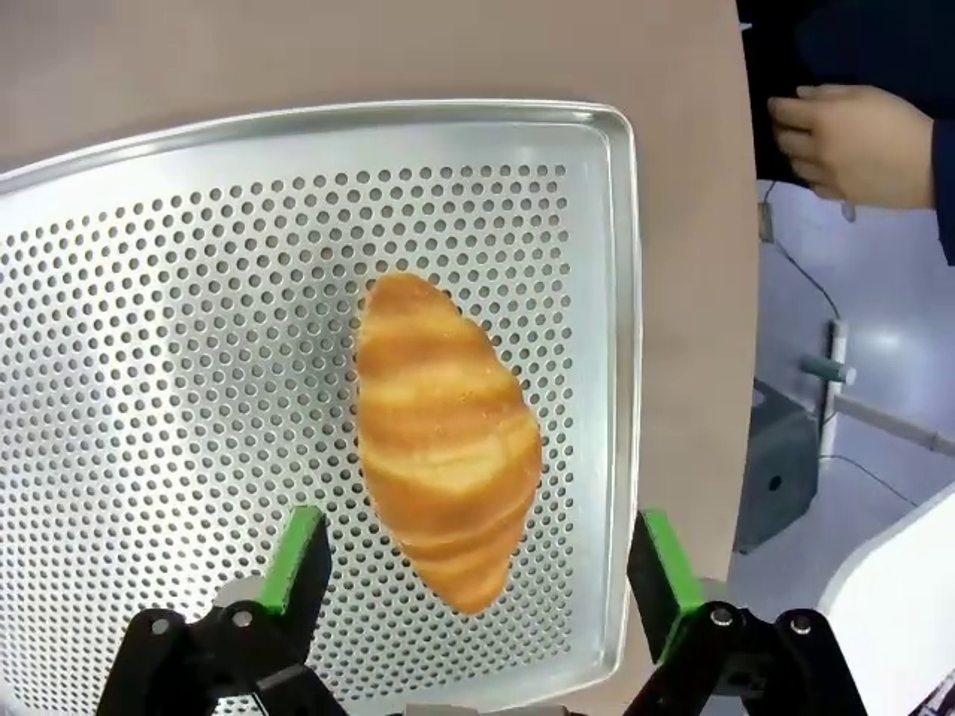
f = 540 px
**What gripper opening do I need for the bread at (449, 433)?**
roughly 65 millimetres

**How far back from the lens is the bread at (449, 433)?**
roughly 178 millimetres

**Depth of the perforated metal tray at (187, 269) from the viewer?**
roughly 184 millimetres

